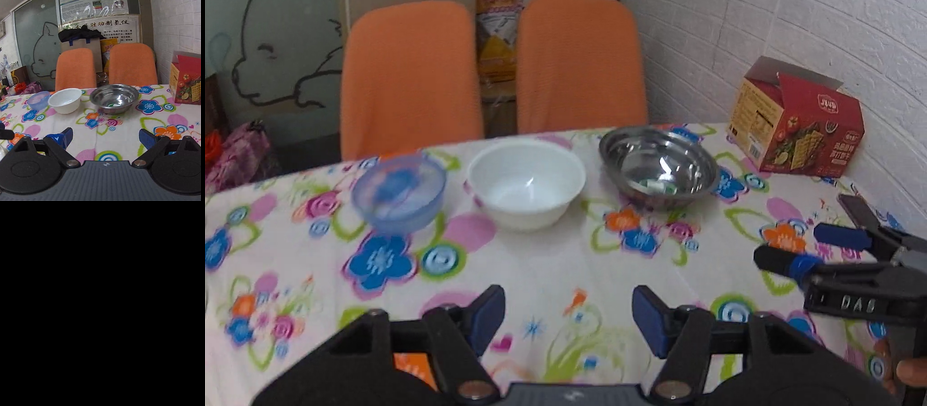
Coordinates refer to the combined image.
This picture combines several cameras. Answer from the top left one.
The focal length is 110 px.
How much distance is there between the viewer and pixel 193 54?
287 millimetres

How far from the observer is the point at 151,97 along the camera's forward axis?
0.375m

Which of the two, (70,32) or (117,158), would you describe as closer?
(117,158)

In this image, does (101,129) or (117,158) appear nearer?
(117,158)

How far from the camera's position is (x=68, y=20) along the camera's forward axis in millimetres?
1096

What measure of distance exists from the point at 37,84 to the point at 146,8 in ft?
5.567

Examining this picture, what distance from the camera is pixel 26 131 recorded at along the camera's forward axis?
0.984 feet

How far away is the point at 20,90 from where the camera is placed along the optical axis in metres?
1.304

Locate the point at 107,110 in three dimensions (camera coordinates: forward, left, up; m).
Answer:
(0.305, -0.018, -0.027)

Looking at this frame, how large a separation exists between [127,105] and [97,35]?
3.209 feet

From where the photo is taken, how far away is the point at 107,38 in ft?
3.812

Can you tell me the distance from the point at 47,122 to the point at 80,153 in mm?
168

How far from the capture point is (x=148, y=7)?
0.877m

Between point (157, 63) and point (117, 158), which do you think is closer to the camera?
point (117, 158)

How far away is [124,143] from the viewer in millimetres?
234

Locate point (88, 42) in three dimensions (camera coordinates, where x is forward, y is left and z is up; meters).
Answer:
(1.055, 0.127, 0.579)

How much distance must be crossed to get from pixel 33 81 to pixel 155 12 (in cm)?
192.2

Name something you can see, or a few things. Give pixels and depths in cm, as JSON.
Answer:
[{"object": "red cracker box", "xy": [199, 82], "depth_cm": 25.5}]
